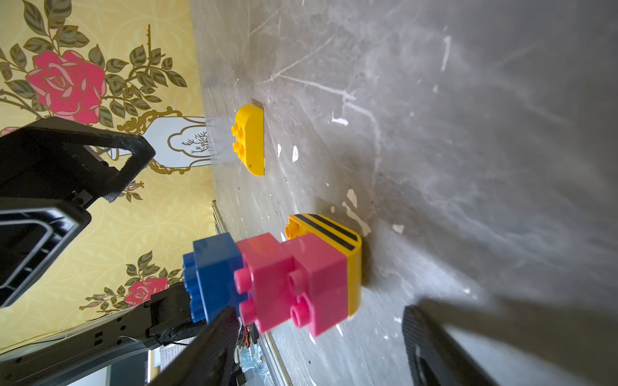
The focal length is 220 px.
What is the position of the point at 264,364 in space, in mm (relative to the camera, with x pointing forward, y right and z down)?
(385, -92, 282)

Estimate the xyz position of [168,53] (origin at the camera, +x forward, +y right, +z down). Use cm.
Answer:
(48.8, -33.2, -29.4)

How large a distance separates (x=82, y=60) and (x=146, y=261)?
19.72 inches

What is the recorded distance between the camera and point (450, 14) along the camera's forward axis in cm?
6.8

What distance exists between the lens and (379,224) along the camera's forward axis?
0.11m

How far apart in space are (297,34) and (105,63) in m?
0.55

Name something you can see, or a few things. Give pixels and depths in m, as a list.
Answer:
- striped yellow brick (337, 234): 0.117 m

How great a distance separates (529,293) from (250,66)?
242mm

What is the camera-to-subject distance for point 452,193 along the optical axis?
0.08m

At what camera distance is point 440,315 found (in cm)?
8.7

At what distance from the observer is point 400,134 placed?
0.292 ft

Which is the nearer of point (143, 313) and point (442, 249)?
point (442, 249)

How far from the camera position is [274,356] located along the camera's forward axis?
0.33 metres

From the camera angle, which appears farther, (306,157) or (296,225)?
(306,157)

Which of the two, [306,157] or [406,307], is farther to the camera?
[306,157]

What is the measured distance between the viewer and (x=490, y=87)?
2.45 inches

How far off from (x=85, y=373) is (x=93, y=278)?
43.5cm

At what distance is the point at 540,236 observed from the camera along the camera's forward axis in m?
0.06
